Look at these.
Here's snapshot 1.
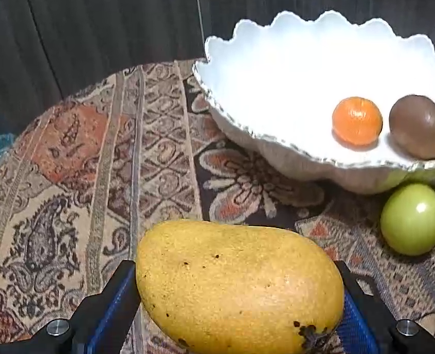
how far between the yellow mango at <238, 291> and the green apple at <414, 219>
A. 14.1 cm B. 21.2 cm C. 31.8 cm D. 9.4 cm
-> A
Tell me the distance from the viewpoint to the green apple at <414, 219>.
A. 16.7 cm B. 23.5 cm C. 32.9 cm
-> A
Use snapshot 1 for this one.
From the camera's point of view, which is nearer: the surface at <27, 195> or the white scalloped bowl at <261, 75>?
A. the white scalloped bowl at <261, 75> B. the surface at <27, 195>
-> B
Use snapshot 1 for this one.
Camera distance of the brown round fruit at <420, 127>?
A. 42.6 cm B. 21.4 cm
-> B
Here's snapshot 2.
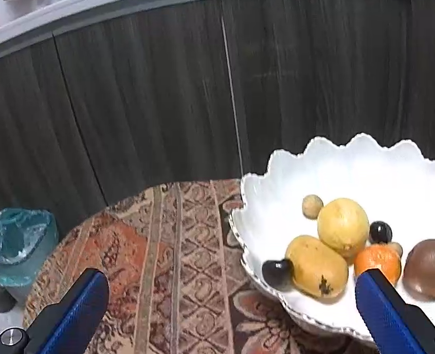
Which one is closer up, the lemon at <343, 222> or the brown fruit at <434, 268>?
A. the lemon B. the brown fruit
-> B
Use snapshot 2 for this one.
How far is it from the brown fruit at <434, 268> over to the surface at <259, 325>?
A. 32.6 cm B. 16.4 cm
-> B
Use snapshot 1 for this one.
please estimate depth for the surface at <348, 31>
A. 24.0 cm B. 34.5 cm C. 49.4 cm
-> B
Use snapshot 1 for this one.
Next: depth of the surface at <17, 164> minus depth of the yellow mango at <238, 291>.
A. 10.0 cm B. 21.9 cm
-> B
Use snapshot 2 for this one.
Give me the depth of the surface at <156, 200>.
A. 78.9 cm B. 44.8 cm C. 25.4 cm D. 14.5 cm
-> B
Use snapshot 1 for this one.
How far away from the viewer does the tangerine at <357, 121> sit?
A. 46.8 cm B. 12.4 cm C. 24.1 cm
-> C
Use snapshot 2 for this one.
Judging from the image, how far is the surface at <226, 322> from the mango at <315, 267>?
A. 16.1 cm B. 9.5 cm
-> B
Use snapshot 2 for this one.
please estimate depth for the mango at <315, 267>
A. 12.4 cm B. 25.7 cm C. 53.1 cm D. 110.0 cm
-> B
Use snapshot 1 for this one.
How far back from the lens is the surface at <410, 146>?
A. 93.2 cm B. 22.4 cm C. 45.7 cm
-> B
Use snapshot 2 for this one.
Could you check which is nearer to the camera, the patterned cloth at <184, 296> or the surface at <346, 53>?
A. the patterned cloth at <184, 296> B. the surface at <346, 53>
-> A
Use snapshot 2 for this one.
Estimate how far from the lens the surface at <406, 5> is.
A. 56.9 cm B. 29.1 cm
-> A
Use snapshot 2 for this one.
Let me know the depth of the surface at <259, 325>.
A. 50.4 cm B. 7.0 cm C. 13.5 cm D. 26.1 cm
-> D
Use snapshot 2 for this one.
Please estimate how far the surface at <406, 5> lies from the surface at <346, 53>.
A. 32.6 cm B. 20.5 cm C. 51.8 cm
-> B
